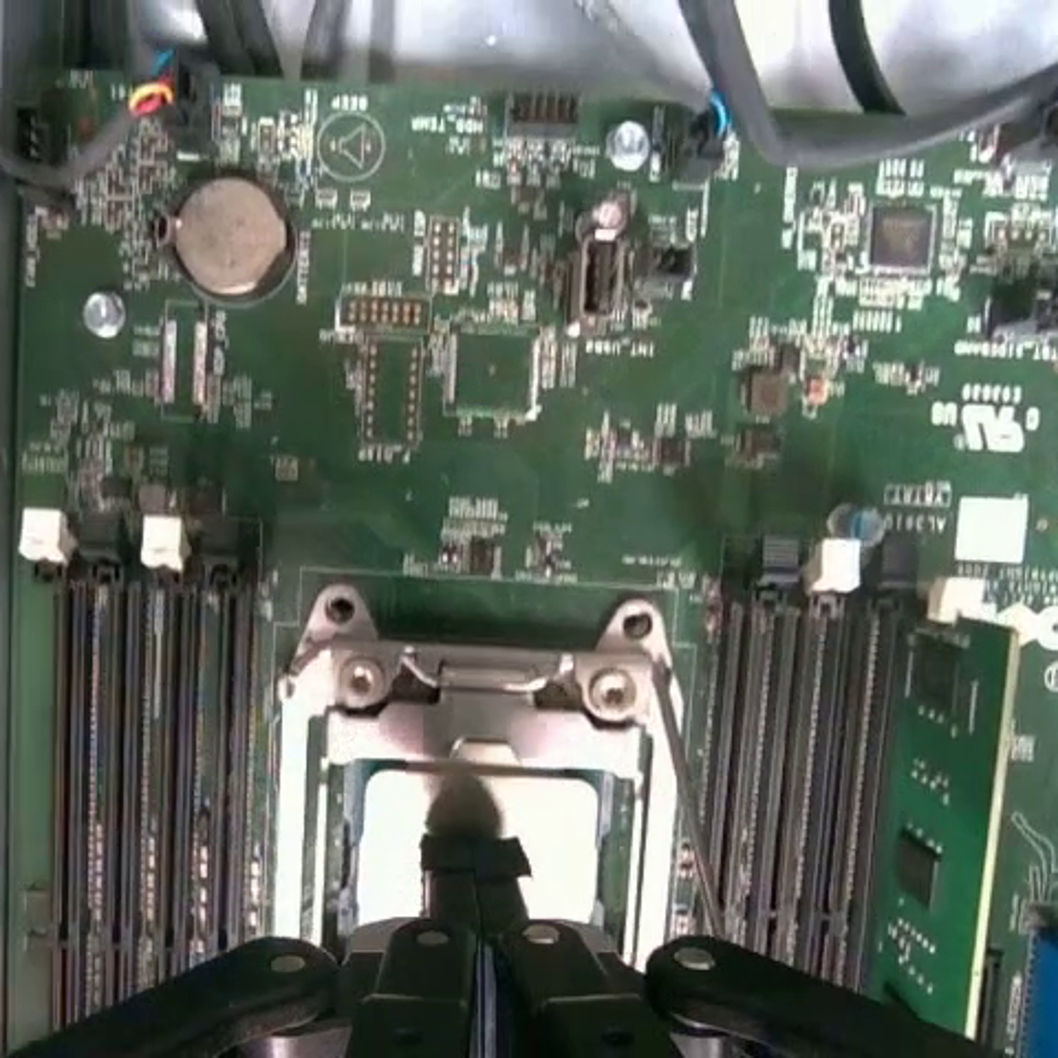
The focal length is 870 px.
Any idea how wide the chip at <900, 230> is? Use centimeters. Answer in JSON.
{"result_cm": 1.2}
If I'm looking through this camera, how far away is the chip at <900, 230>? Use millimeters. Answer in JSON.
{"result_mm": 163}
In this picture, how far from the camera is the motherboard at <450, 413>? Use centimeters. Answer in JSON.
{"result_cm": 16.6}
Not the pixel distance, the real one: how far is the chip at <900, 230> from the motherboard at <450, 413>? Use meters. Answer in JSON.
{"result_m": 0.092}
